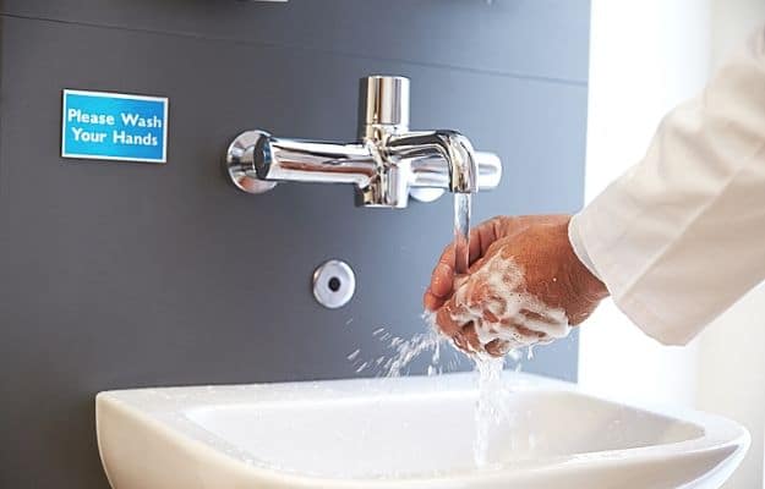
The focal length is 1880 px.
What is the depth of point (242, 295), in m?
1.665
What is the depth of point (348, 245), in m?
1.718
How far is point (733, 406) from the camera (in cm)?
203.5
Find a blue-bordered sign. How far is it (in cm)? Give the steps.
Position in the image: (114, 126)
Opposite edges: (61, 121), (167, 131)
Span in pixels = √((167 - 61)² + (131 - 121)²) = 106 px
Actual span ≈ 9.0 cm
Distance = focal length × actual span / span in pixels = 1880 × 9.0 / 106 = 159.6 cm
